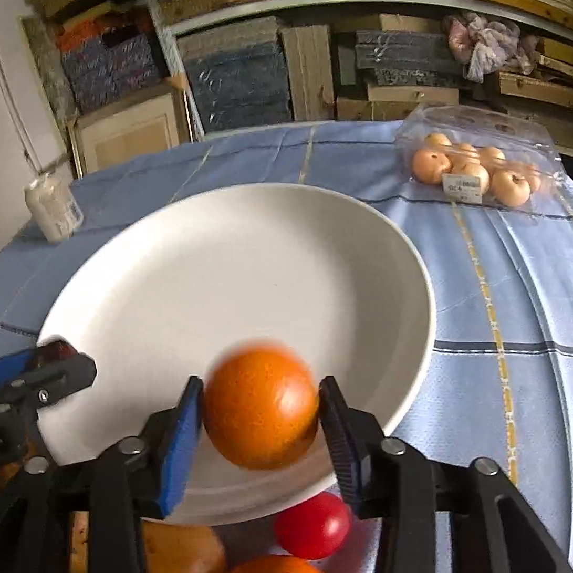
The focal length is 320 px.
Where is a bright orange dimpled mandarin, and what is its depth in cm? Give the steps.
Location: (260, 394)
Edges: (205, 406), (316, 406)
Span in pixels = 316 - 205 = 111 px
Physical span ~ 3.8 cm
Depth = focal length * physical span / span in pixels = 320 * 3.8 / 111 = 11.0 cm
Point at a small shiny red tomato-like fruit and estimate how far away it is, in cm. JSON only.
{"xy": [310, 529], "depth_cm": 10.3}
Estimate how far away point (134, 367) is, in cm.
20.1
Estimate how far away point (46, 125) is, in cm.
109.7
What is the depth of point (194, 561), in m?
0.094
